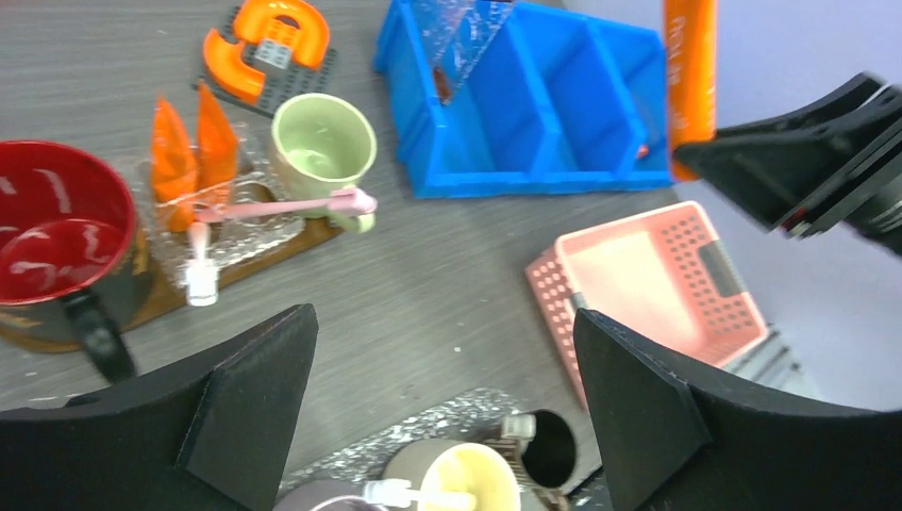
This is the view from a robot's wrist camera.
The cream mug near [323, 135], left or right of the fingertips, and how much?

119 millimeters to the left

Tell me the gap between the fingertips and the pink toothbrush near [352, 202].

188 millimeters

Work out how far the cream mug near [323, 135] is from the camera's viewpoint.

443 millimeters

